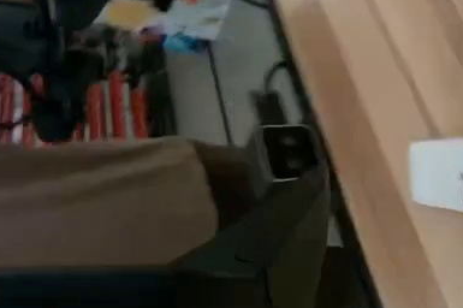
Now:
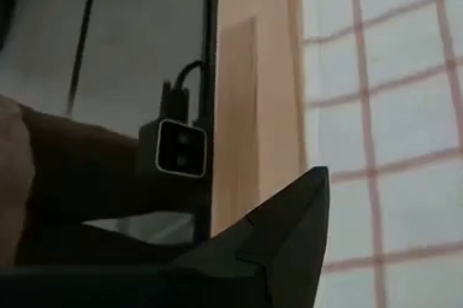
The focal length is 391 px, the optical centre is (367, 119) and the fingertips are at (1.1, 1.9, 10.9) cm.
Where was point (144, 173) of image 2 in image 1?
[260, 188]
